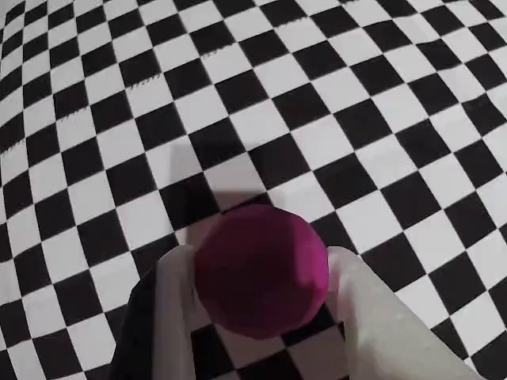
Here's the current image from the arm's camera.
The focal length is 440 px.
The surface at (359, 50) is 0.0 centimeters above the table.
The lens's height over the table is 16.0 centimeters.
